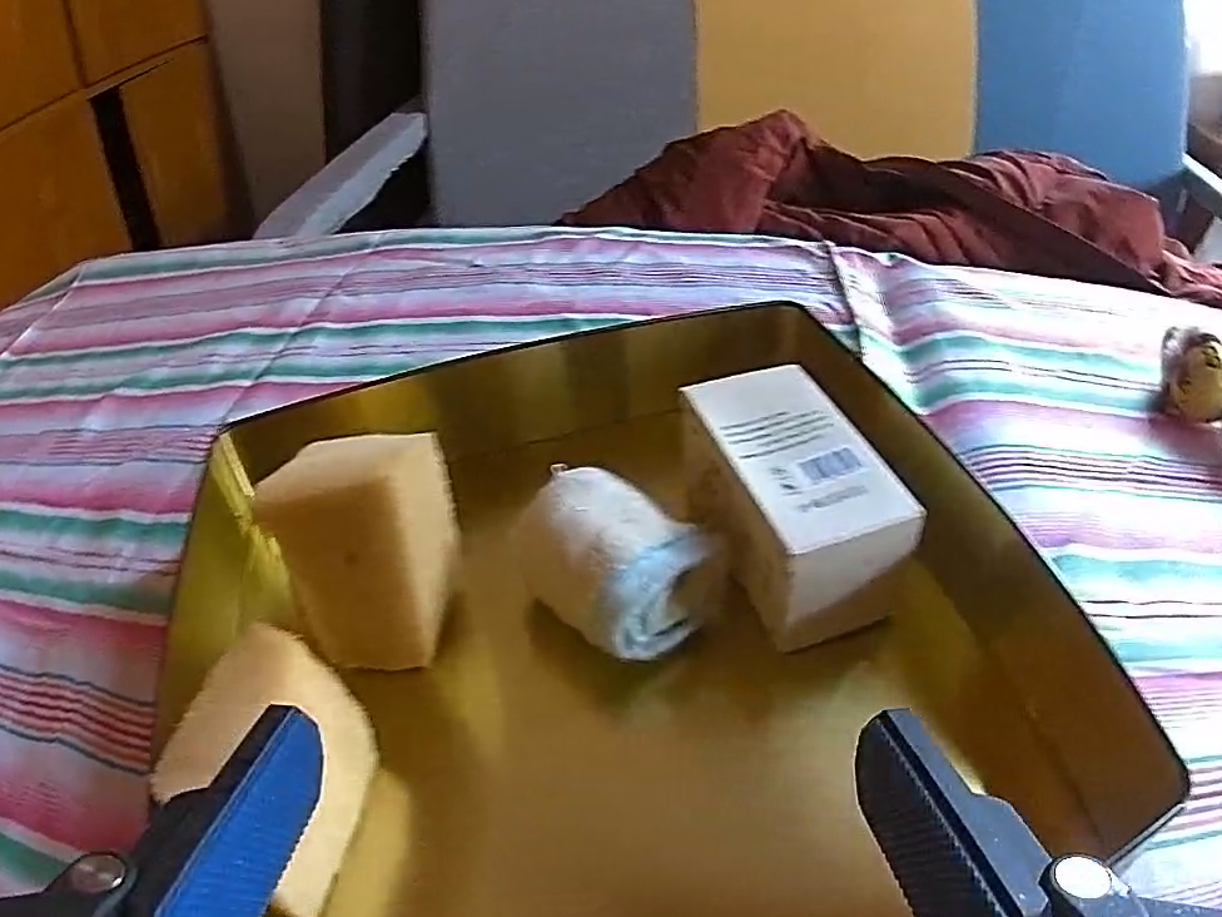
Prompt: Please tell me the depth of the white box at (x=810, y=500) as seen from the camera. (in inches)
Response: 9.7 in.

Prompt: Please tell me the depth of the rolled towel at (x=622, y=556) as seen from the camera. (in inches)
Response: 9.8 in.

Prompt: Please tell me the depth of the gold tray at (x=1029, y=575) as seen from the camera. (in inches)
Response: 8.7 in.

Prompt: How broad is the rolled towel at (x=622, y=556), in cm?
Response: 5.2 cm.

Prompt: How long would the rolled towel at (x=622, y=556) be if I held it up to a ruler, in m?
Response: 0.074 m.

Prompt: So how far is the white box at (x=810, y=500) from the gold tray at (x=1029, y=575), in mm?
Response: 79 mm.

